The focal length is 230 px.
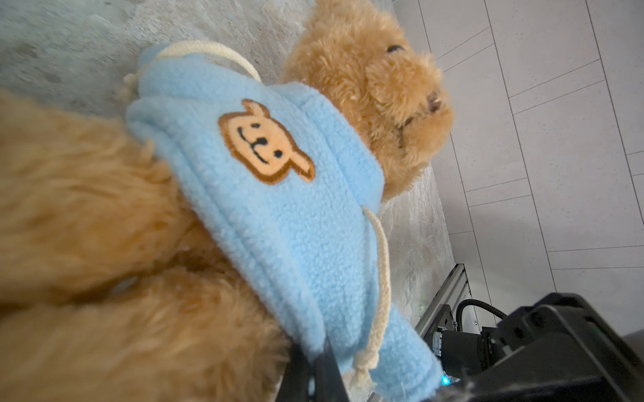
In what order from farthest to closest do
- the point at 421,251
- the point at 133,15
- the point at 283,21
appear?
the point at 421,251 > the point at 283,21 > the point at 133,15

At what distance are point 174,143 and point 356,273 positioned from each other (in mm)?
79

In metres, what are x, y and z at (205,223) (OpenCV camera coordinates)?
(-0.030, 0.003, 0.064)

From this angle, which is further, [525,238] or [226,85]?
[525,238]

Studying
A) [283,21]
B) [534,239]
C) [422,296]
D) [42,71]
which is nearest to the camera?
[42,71]

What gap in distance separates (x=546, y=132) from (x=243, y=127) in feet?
2.233

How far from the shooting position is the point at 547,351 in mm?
114

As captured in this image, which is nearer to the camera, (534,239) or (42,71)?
(42,71)

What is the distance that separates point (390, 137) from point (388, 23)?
0.219ft

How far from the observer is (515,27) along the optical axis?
1.617 feet

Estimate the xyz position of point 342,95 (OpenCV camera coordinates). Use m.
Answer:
(0.018, -0.063, 0.128)

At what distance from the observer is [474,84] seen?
21.64 inches

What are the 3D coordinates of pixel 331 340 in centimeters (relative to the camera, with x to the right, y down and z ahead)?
(0.8, 4.4, 8.4)

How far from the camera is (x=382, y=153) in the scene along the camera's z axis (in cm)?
13.4

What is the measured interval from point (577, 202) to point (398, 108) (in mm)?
615

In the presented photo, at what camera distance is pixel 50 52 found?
11.7cm

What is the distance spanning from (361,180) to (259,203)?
0.059m

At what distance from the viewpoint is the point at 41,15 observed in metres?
0.117

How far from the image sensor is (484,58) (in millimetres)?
532

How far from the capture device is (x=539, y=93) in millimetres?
483

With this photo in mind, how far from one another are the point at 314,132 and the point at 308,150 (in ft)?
0.035

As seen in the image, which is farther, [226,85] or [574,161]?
[574,161]

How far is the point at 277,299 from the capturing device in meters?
0.070
